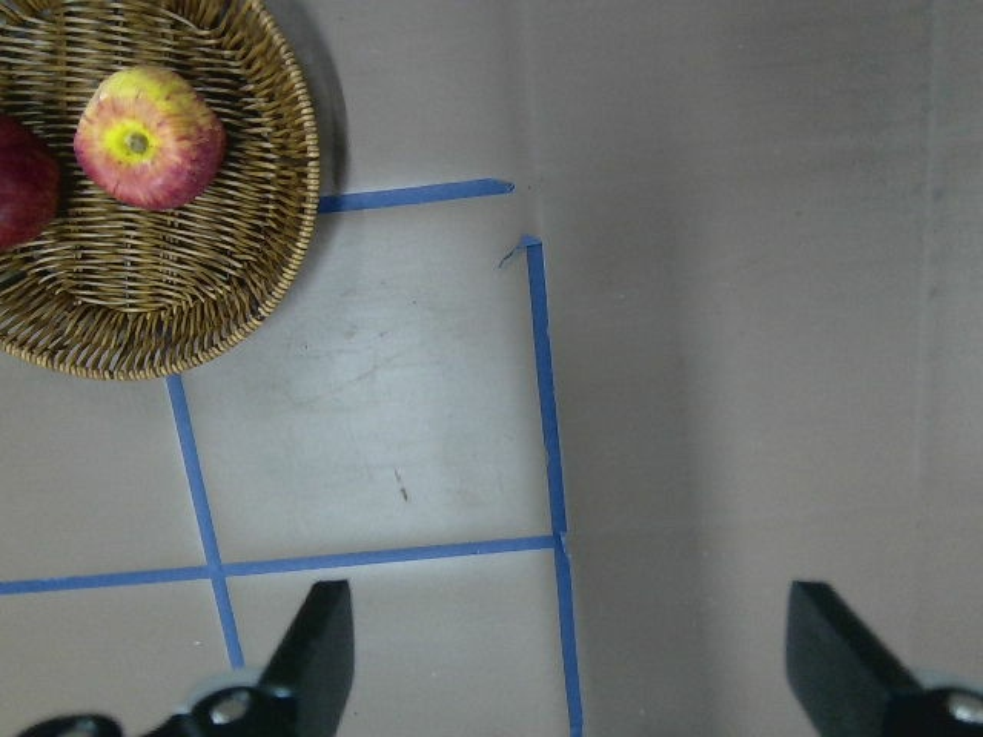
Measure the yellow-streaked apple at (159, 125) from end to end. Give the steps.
Actual size ≈ 7.1 cm
Endpoints: (113, 196), (188, 83)
Size in pixels = √((188 − 113)² + (196 − 83)²) = 136 px
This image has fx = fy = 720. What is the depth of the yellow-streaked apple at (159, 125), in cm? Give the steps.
Depth = focal length × actual size ÷ size in pixels = 720 × 7.1 ÷ 136 = 37.6 cm
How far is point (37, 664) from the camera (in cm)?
50.8
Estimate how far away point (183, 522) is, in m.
0.480
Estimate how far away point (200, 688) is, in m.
0.513
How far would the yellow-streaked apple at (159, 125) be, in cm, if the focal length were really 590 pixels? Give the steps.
Depth = focal length × actual size ÷ size in pixels = 590 × 7.1 ÷ 136 = 30.8 cm
